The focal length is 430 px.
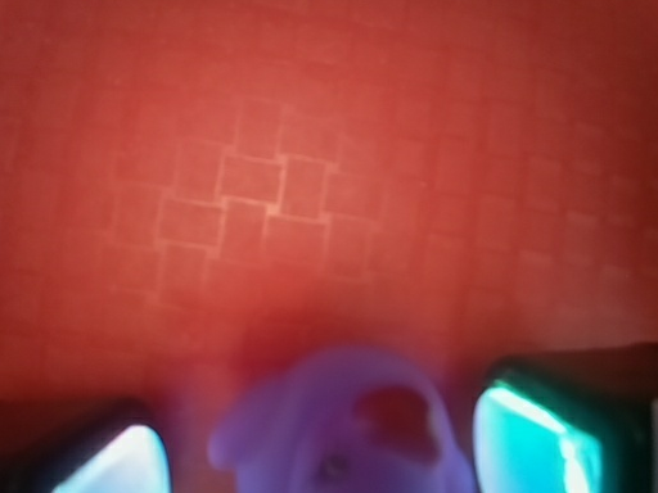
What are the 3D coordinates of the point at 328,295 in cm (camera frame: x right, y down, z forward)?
(0.0, 0.8, 6.8)

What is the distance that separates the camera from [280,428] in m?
0.063

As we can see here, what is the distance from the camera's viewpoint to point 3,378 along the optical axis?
6.1 centimetres

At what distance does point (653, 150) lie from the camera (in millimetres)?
78

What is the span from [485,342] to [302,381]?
0.102 ft

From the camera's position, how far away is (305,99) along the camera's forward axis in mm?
70

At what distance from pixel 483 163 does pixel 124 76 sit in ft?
0.201

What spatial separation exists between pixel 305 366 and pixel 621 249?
2.39 inches

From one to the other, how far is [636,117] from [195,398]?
0.094 metres

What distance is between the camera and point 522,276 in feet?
0.236

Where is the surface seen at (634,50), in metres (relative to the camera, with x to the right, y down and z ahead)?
(0.060, -0.039, 0.080)

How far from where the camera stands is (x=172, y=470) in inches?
2.46

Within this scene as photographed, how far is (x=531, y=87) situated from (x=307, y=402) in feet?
0.219

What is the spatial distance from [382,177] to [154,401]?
51 mm

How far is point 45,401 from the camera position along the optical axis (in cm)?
5.8

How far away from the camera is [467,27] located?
2.97 inches

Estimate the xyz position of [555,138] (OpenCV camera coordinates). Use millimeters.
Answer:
(41, -20, 75)

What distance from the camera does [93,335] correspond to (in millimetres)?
63
